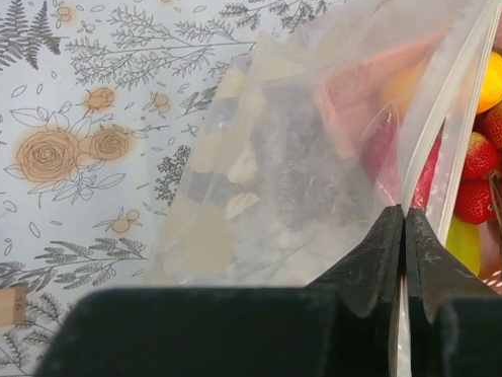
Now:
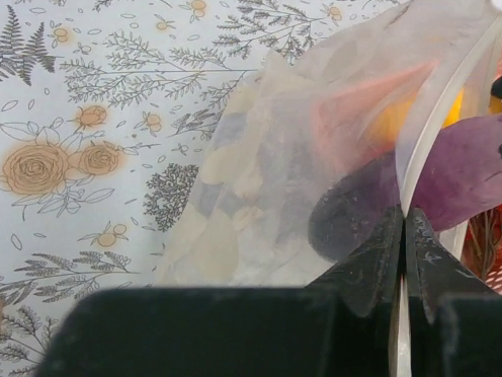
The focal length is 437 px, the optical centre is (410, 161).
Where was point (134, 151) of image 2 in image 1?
[143, 134]
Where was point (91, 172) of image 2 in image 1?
[102, 157]
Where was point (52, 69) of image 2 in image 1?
[57, 51]
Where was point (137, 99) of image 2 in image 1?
[144, 79]
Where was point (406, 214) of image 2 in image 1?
on the gripper
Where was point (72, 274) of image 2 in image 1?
[89, 261]
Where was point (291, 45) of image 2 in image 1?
[304, 11]
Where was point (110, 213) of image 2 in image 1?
[123, 199]
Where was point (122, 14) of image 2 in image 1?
out of view
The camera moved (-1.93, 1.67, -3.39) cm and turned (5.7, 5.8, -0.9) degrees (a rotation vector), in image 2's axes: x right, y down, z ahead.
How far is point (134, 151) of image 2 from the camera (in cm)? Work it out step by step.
Match in image 1: (143, 134)
Lens distortion: small
Without the rotation = (143, 134) rotated by (-5.7, -5.8, 0.9) degrees = (79, 172)
Parallax in x = 79 - 134 = -55 px
Pixels from centre = 79 - 410 = -331 px
Depth = (focal length * move right - pixels from centre * move ahead) / parallax = (437 * (-1.93) - (-331) * (-3.39)) / (-55) = (-843.41 - 1122.09) / (-55) = -1965.5 / (-55) = 35.7 cm
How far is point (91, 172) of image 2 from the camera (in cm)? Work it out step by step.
Match in image 1: (102, 157)
Lens distortion: small
Without the rotation = (102, 157) rotated by (-5.7, -5.8, 0.9) degrees = (29, 196)
Parallax in x = 29 - 91 = -62 px
Pixels from centre = 29 - 410 = -381 px
Depth = (focal length * move right - pixels from centre * move ahead) / parallax = (437 * (-1.93) - (-381) * (-3.39)) / (-62) = (-843.41 - 1291.59) / (-62) = -2135 / (-62) = 34.4 cm
